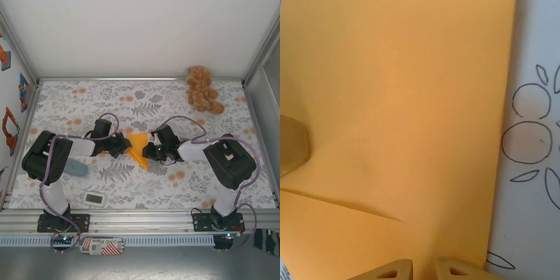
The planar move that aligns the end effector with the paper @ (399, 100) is 0.01 metres left and 0.05 metres up.
